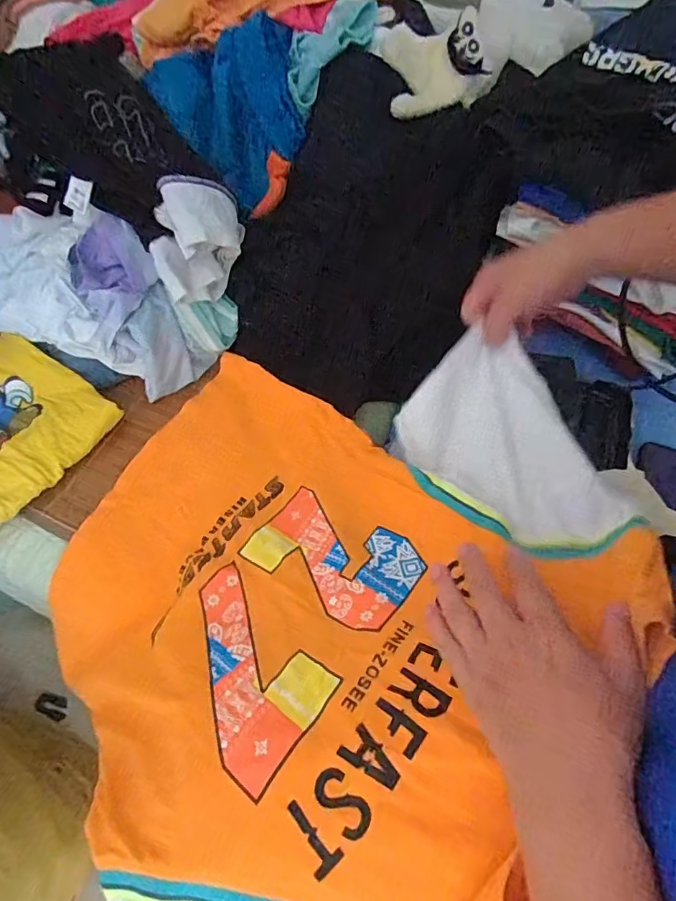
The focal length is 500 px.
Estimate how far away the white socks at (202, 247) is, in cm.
51.1
